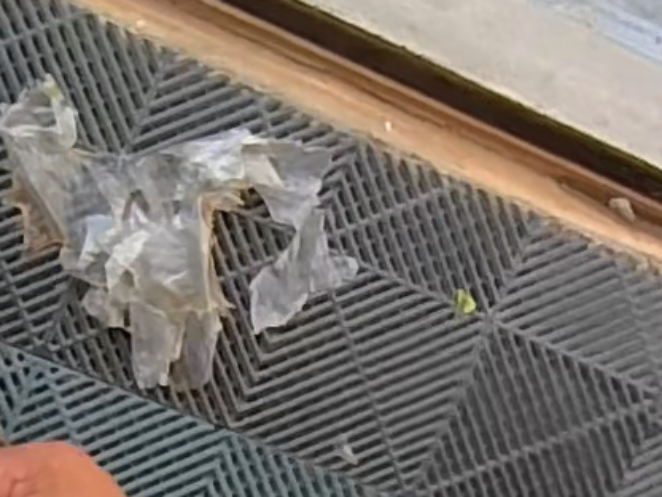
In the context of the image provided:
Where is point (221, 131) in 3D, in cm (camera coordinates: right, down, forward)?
(-10.3, -11.0, 88.1)

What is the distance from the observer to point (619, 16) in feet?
3.210

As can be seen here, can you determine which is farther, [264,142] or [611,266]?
[611,266]

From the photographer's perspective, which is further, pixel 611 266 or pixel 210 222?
pixel 611 266

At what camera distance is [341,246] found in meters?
0.916

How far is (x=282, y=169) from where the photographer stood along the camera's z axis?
88.1 centimetres

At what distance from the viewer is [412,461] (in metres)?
0.967

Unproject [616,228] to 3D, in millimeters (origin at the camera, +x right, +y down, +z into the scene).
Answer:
(283, -21, 1010)

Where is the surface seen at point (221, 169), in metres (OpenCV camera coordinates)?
(-0.100, -0.072, 0.854)

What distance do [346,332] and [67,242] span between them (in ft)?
0.922

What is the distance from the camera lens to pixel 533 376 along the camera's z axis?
989 millimetres

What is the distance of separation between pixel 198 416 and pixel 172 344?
8.4 centimetres

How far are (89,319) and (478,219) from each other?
388mm

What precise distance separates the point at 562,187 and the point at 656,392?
22.5cm

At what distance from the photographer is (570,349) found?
3.250 feet

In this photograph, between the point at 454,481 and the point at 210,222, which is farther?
the point at 454,481

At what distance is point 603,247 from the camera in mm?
988

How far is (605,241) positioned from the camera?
98.6 centimetres

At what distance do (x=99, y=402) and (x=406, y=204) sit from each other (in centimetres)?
35.0

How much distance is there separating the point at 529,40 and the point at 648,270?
0.848 ft

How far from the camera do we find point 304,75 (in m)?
0.936
